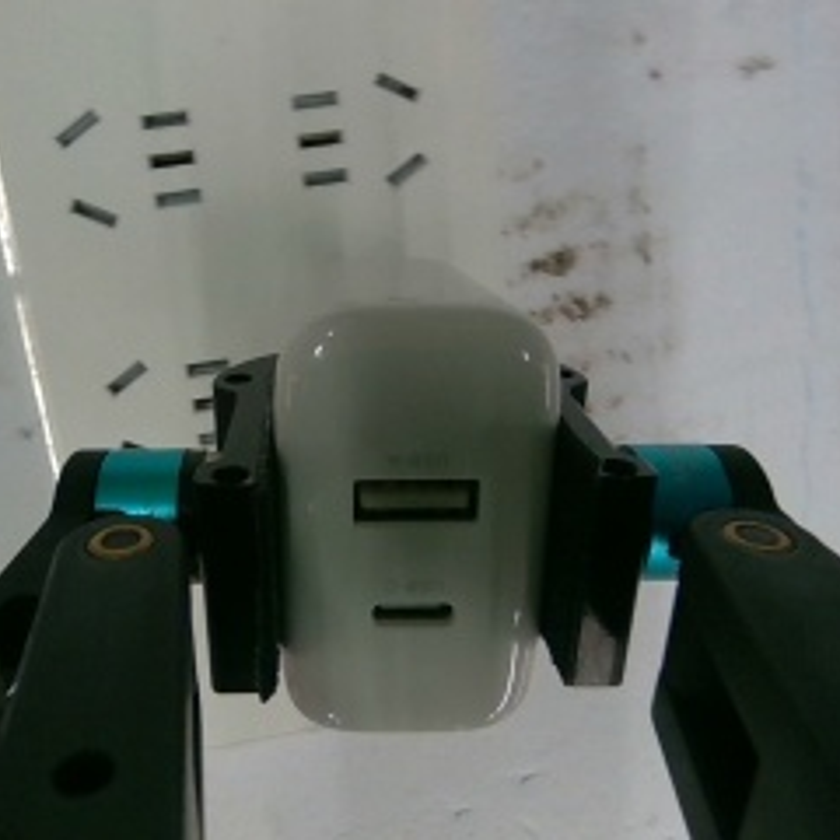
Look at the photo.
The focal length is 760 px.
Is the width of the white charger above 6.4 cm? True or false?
false

